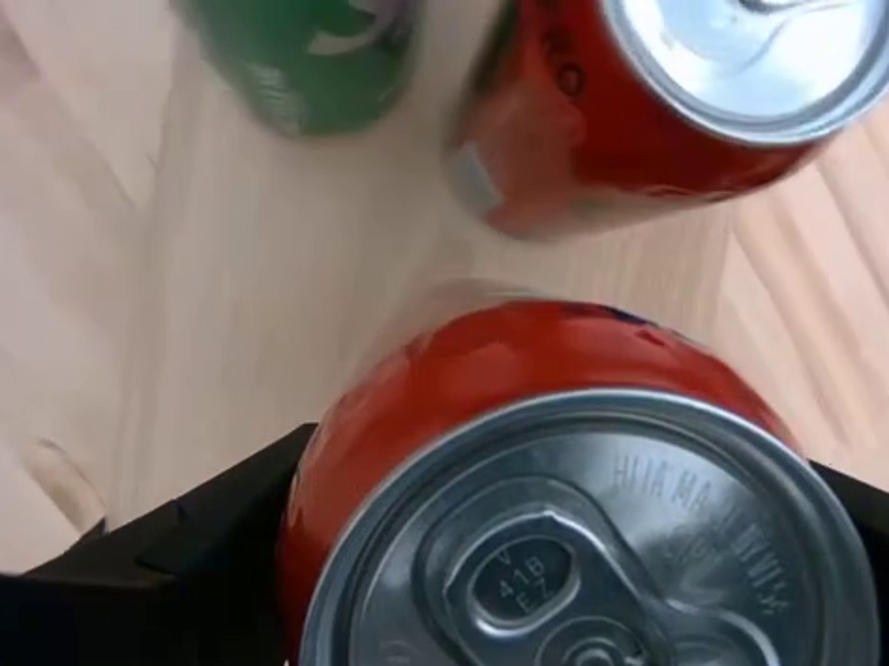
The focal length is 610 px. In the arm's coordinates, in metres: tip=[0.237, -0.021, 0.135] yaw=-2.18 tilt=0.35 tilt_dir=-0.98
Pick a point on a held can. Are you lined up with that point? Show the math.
Held can: pixel (599, 544)
Going straight down, the gripper lands at: (523, 446)
Gap right in the image ≈ -0.002 m
Gap up in the image ≈ 0.000 m
Image right, in the arm's axes = (cos(yaw), sin(yaw)) = (cos(-2.18), sin(-2.18)) = (-0.572, -0.820)
Image up, in the arm's axes = (-sin(yaw), cos(yaw)) = (0.820, -0.572)
Move = gap right × image right + gap up × image up = -0.002 × (-0.572, -0.820) + 0.000 × (0.820, -0.572) = (0.001, 0.002) m
Goal = tip + move = (0.237, -0.021) + (0.001, 0.002) = (0.238, -0.019) m
Length of the move = √(0.001² + 0.002²) = 0.002 m
Lined up (within 0.02 m)? 0.002 < 0.02, so yes
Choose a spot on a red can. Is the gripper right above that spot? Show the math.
Red can: pixel (676, 94)
Going straight down, the gripper lands at: (523, 446)
Gap right in the image ≈ 0.018 m
Gap up in the image ≈ 0.055 m
Image right, in the arm's axes = (cos(yaw), sin(yaw)) = (cos(-2.18), sin(-2.18)) = (-0.572, -0.820)
Image up, in the arm's axes = (-sin(yaw), cos(yaw)) = (0.820, -0.572)
Move = gap right × image right + gap up × image up = 0.018 × (-0.572, -0.820) + 0.055 × (0.820, -0.572) = (0.035, -0.046) m
Goal = tip + move = (0.237, -0.021) + (0.035, -0.046) = (0.272, -0.067) m
Length of the move = √(0.035² + (-0.046)²) = 0.058 m
Lined up (within 0.02 m)? 0.058 ≥ 0.02, so no
